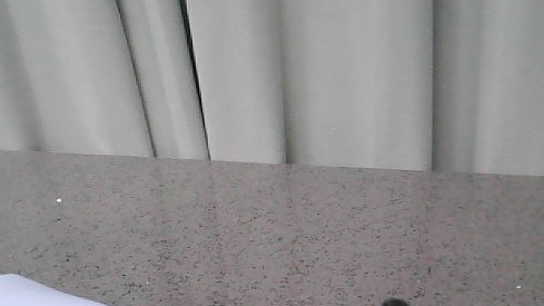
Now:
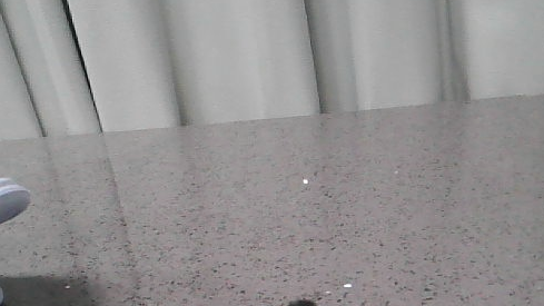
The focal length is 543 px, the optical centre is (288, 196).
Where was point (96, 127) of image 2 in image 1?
[204, 154]
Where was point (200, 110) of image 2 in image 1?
[307, 148]
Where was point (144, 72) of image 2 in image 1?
[257, 108]
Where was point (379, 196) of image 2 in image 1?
out of view
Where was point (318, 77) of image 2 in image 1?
[435, 131]
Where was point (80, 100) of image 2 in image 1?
[192, 127]
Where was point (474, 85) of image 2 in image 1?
out of view
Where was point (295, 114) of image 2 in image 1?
[405, 166]
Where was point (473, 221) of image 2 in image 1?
out of view
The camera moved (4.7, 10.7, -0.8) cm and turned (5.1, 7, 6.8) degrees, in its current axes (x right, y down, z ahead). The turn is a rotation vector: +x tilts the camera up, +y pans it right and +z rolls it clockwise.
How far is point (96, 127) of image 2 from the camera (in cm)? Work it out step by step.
In image 1: (204, 154)
Lens distortion: small
Corrected for the turn = (204, 154) rotated by (-5.1, -7, -6.8) degrees = (133, 216)
Parallax in y = 216 - 127 = 89 px
Pixels from centre = 216 - 196 = 20 px
Depth = (focal length · move down - pixels from centre · move ahead) / parallax = (543 · 10.7 - 20 · (-0.8)) / 89 = (5810.1 - (-16)) / 89 = 5826.1 / 89 = 65.5 cm
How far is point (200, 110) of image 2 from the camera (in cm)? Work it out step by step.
In image 1: (307, 148)
Lens distortion: small
Corrected for the turn = (307, 148) rotated by (-5.1, -7, -6.8) degrees = (238, 198)
Parallax in y = 198 - 110 = 88 px
Pixels from centre = 198 - 196 = 2 px
Depth = (focal length · move down - pixels from centre · move ahead) / parallax = (543 · 10.7 - 2 · (-0.8)) / 88 = (5810.1 - (-1.6)) / 88 = 5811.7 / 88 = 66.0 cm
